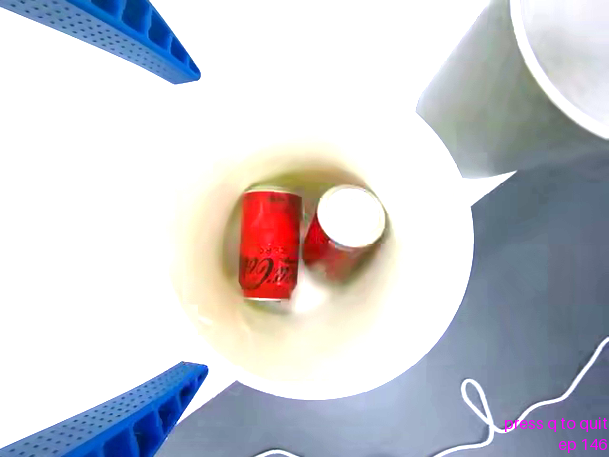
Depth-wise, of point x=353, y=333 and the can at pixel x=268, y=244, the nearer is point x=353, y=333.
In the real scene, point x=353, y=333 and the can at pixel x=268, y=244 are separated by 11.5cm, point to point.
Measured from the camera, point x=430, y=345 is 22.6cm away.
